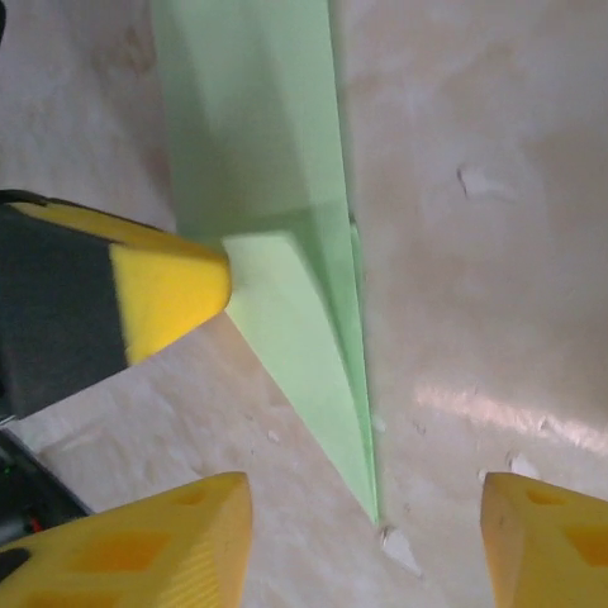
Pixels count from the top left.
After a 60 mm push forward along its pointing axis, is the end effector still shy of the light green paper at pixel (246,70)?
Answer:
Yes.
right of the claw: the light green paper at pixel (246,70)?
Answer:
No.
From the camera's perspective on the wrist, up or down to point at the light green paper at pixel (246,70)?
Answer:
up
